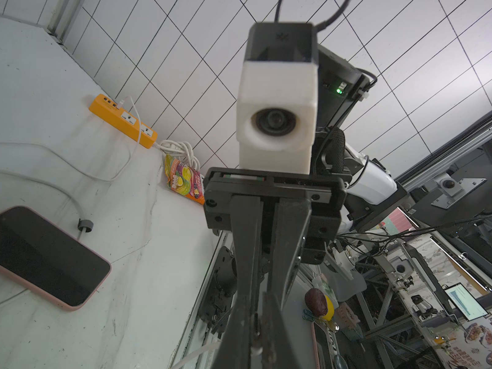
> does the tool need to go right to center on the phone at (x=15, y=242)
nope
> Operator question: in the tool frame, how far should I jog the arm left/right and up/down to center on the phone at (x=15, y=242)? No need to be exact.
left: 30 cm, then down: 9 cm
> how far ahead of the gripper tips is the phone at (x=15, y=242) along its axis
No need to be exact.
14 cm
